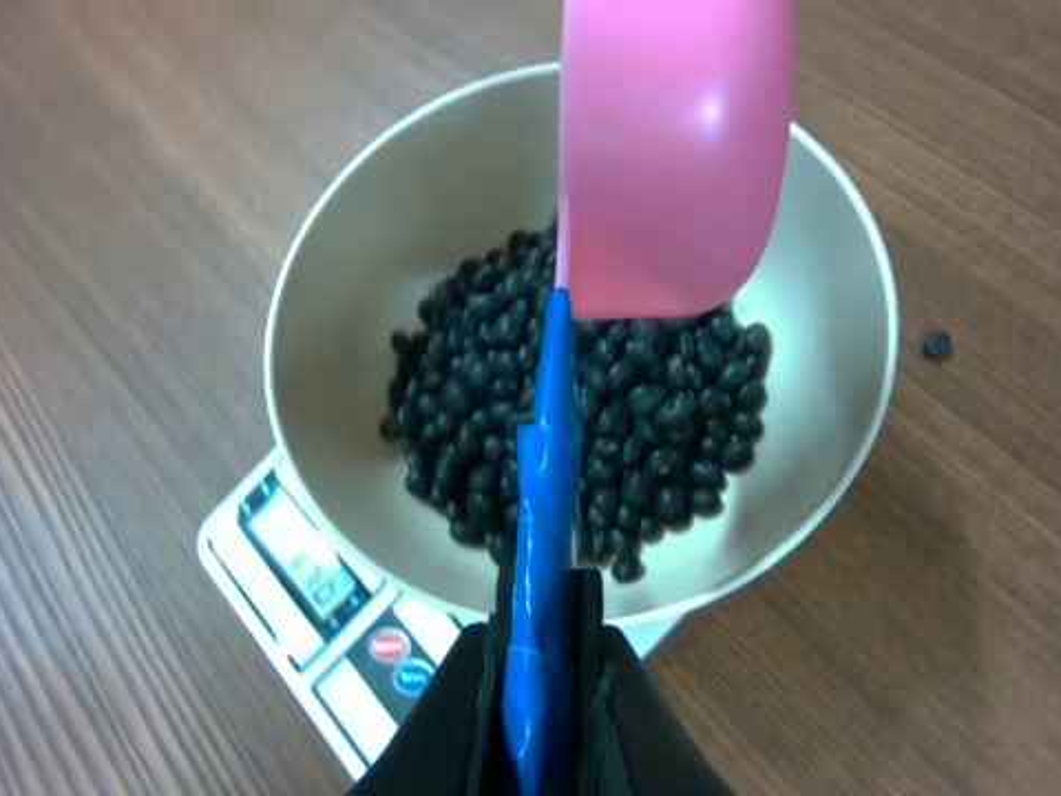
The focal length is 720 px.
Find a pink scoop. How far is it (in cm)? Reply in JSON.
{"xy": [677, 65], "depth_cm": 11.9}
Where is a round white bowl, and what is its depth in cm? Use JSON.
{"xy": [447, 184], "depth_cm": 24.2}
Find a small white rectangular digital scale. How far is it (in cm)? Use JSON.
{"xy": [354, 640], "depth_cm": 25.2}
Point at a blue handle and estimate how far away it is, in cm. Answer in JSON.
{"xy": [540, 618], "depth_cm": 8.3}
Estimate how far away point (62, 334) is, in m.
0.35
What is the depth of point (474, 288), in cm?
24.9
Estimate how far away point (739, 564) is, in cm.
17.2
